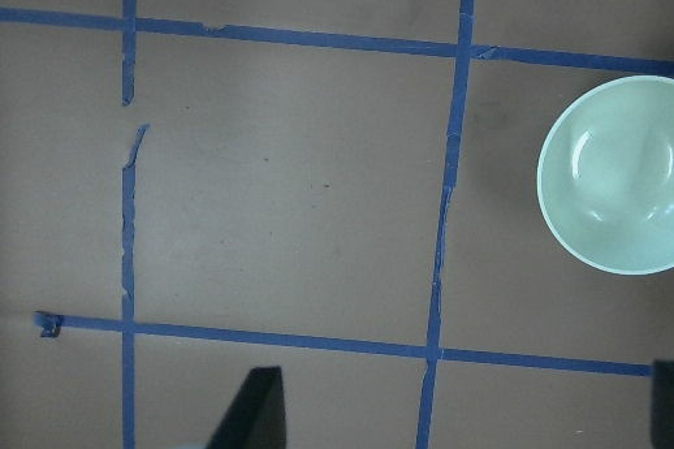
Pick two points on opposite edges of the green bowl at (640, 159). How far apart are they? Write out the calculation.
Physical span ≈ 13.5 cm
Edge pixels: (639, 76), (639, 273)
Span in pixels = 273 - 76 = 197 px
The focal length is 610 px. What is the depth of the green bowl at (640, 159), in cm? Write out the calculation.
Distance from the camera = focal length · physical span / span in pixels = 610 · 13.5 / 197 = 41.8 cm
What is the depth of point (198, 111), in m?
0.457
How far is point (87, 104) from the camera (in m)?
0.457
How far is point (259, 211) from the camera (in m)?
0.470
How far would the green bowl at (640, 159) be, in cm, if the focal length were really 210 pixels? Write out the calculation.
Distance from the camera = focal length · physical span / span in pixels = 210 · 13.5 / 197 = 14.4 cm
